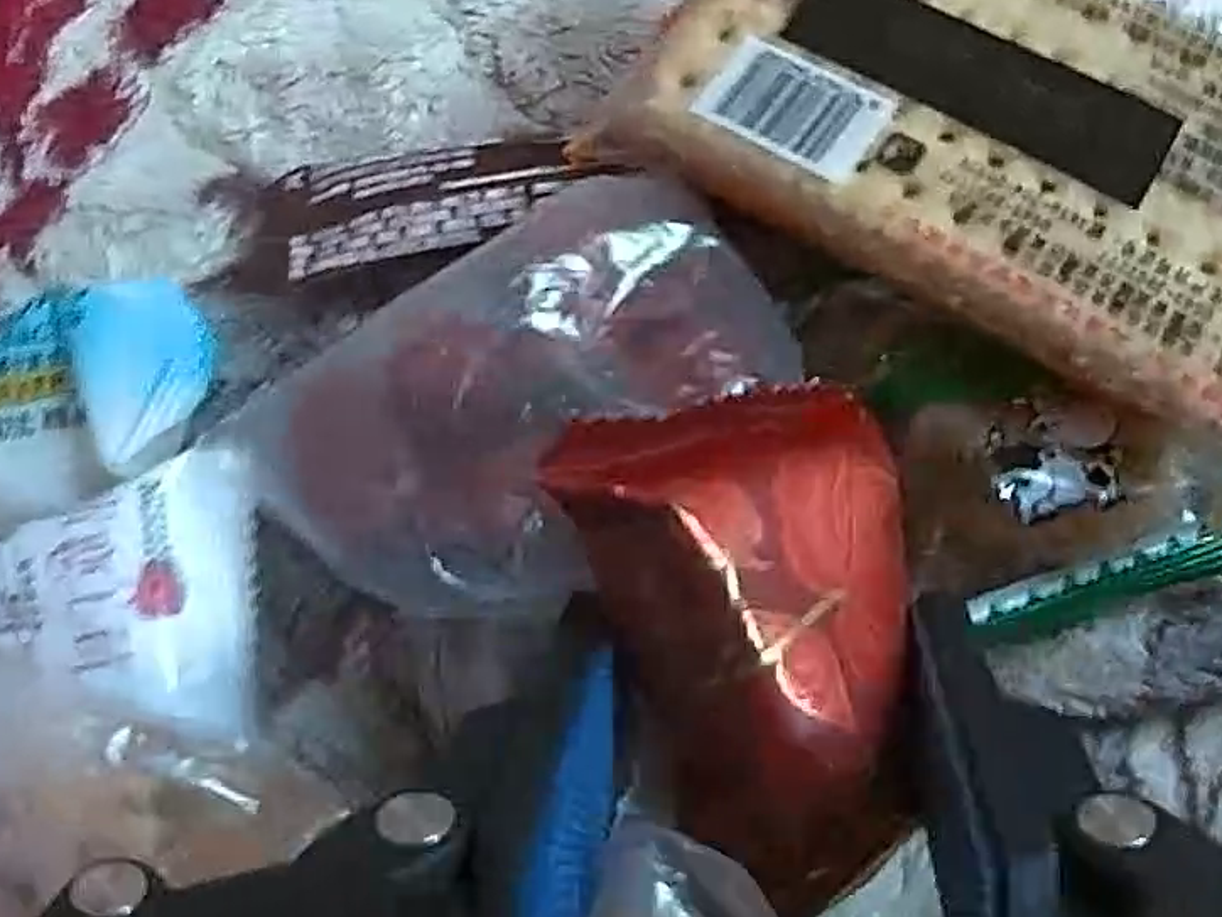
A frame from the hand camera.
Operator: Does the red foil snack packet near 762,576 have a width larger than 0.72 in? If something is missing from the image, reply 'None'.
Robot: Yes.
